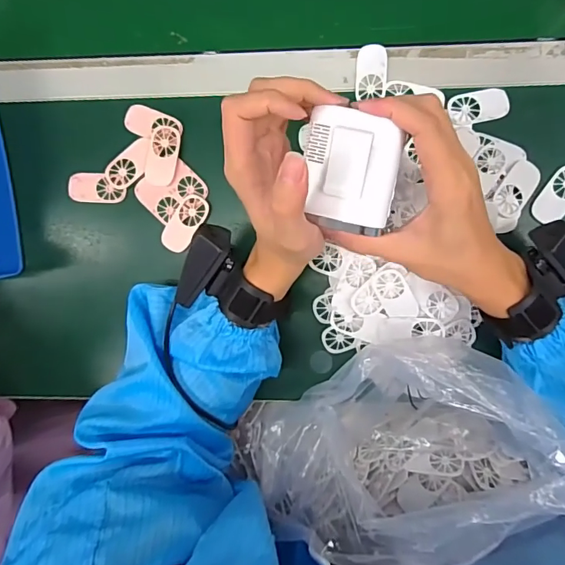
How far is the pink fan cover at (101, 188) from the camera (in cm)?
44.1
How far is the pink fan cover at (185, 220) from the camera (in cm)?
43.2
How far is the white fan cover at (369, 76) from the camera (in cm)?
42.3
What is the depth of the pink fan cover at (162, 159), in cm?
43.2
